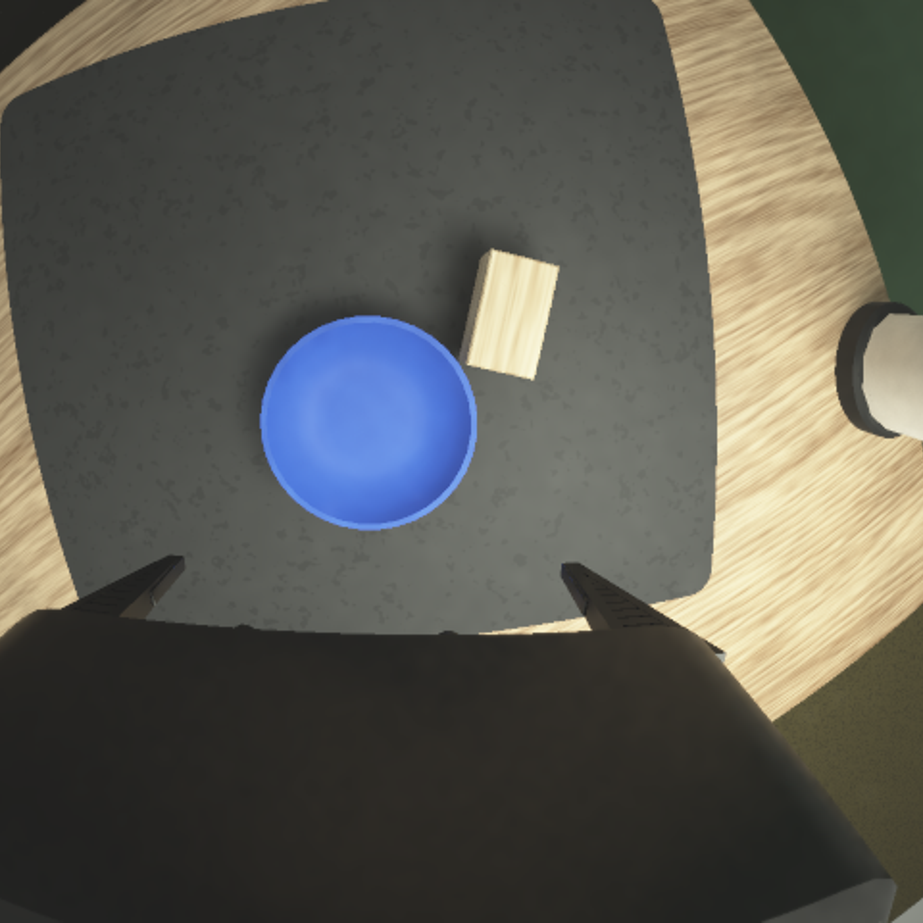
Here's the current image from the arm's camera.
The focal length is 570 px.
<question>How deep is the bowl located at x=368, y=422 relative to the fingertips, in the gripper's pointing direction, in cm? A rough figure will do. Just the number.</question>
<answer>15</answer>
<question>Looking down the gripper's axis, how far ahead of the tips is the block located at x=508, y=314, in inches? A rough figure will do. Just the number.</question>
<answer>4</answer>
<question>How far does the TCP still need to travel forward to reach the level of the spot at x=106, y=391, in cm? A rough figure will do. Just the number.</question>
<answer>15</answer>
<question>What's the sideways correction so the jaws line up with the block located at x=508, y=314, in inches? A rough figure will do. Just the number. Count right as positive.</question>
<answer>2</answer>
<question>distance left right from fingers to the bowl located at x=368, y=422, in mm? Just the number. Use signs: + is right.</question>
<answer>-10</answer>
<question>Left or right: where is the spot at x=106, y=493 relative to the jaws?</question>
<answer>left</answer>
